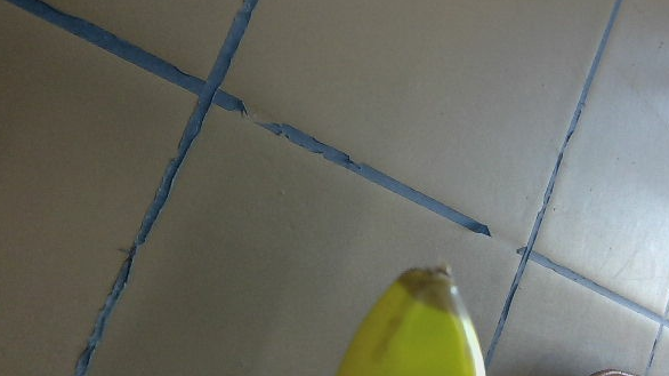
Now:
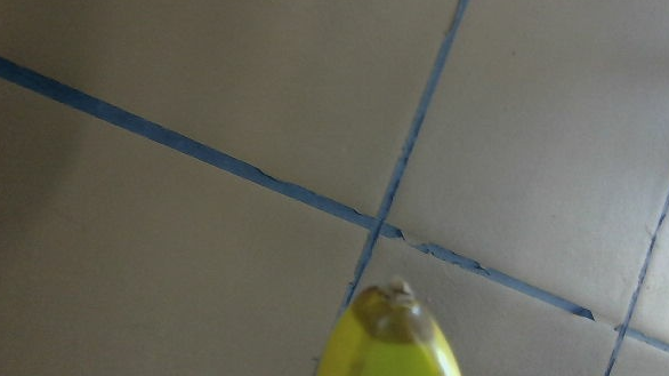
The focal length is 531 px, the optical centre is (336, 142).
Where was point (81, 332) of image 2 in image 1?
out of view
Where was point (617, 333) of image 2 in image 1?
[519, 256]
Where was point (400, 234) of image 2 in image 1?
[241, 107]
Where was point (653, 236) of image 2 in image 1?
[560, 153]
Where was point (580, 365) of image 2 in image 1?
[476, 288]
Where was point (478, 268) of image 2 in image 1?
[348, 161]
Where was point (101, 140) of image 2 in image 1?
out of view
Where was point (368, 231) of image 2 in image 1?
[196, 97]
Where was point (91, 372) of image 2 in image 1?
out of view
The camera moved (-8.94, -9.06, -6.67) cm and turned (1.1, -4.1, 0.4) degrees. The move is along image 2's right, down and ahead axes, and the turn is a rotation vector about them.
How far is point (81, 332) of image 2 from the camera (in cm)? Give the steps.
Match in image 1: out of view, so can't triangulate
Depth by eye ≈ 31.4 cm
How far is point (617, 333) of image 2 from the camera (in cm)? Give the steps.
Match in image 1: (519, 256)
Lens distortion: small
With the camera's turn undone = (519, 256) rotated by (-1.1, 4.1, -0.4) degrees = (564, 269)
Disparity in y = 269 − 333 = -64 px
Pixels from centre = 269 − 142 = 127 px
Depth = (focal length × move down − pixels from centre × move ahead) / disparity = (531 × (-9.06) − 127 × (-6.67)) / (-64) = (-4810.86 − (-847.09)) / (-64) = -3963.77 / (-64) = 61.9 cm
